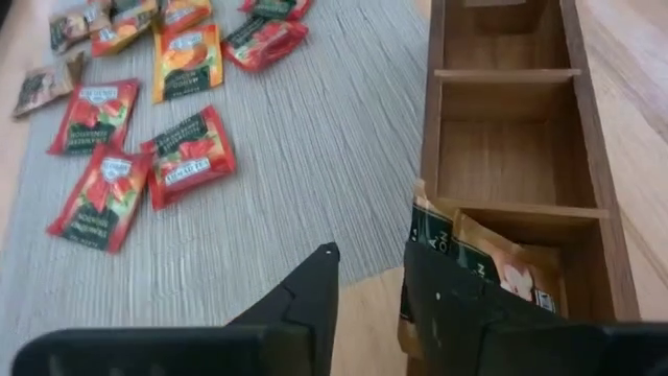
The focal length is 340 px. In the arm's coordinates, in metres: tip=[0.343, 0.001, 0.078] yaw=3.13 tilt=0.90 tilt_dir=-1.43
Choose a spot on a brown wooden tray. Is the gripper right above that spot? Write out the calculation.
Brown wooden tray: at (516, 167)
Where the gripper would land: (385, 304)
Error right in the picture ≈ 0.081 m
Error up in the picture ≈ 0.073 m
Picture right, in the arm's axes = (cos(yaw), sin(yaw)) = (cos(3.13), sin(3.13)) = (-1.000, 0.012)
Picture up, in the arm's axes = (-sin(yaw), cos(yaw)) = (-0.012, -1.000)
Move = error right × picture right + error up × picture up = 0.081 × (-1.000, 0.012) + 0.073 × (-0.012, -1.000) = (-0.082, -0.072) m
New position = tip + move = (0.343, 0.001) + (-0.082, -0.072) = (0.261, -0.071) m
Distance to move = √((-0.082)² + (-0.072)²) = 0.109 m
Lined up (within 0.02 m)? 0.109 ≥ 0.02, so no
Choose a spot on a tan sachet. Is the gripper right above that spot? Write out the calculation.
Tan sachet: at (52, 79)
Where the gripper would land: (385, 304)
Error right in the picture ≈ -0.303 m
Error up in the picture ≈ 0.217 m
Picture right, in the arm's axes = (cos(yaw), sin(yaw)) = (cos(3.13), sin(3.13)) = (-1.000, 0.012)
Picture up, in the arm's axes = (-sin(yaw), cos(yaw)) = (-0.012, -1.000)
Move = error right × picture right + error up × picture up = -0.303 × (-1.000, 0.012) + 0.217 × (-0.012, -1.000) = (0.300, -0.221) m
New position = tip + move = (0.343, 0.001) + (0.300, -0.221) = (0.643, -0.220) m
Distance to move = √(0.300² + (-0.221)²) = 0.373 m
Lined up (within 0.02 m)? 0.373 ≥ 0.02, so no
